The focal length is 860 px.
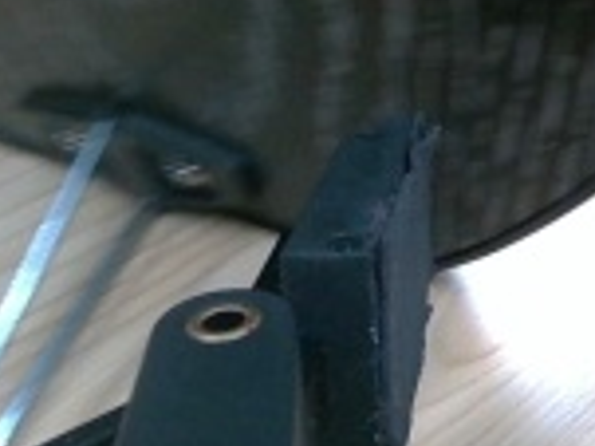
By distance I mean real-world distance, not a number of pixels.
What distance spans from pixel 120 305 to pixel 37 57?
48 millimetres

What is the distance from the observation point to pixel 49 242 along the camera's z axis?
183mm

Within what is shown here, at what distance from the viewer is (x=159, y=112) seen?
0.162 metres

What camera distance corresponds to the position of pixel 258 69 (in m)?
0.139

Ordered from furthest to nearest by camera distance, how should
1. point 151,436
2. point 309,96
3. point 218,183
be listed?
point 218,183, point 309,96, point 151,436

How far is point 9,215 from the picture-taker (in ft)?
0.626

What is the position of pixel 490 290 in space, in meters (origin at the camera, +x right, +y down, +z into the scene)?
(0.037, 0.013, 0.164)

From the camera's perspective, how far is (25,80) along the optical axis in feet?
0.556

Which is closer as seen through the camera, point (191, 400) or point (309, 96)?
point (191, 400)

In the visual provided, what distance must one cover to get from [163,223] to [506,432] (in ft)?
0.270

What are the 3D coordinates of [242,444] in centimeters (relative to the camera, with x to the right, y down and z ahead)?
(-0.3, 1.4, 6.0)

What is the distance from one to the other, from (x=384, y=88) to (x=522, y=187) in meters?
0.028

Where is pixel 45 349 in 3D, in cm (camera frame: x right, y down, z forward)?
(-4.3, 2.2, 17.0)

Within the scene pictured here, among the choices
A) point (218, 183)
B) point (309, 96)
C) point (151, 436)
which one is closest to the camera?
point (151, 436)

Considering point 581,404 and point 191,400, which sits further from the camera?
point 581,404

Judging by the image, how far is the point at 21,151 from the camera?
0.201 metres

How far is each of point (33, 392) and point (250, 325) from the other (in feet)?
0.333

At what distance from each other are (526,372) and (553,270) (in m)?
0.024

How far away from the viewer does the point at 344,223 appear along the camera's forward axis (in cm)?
7.9

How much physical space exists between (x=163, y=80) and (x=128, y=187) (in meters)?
0.037

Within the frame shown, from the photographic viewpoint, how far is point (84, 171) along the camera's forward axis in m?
0.181

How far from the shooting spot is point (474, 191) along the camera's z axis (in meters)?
0.140
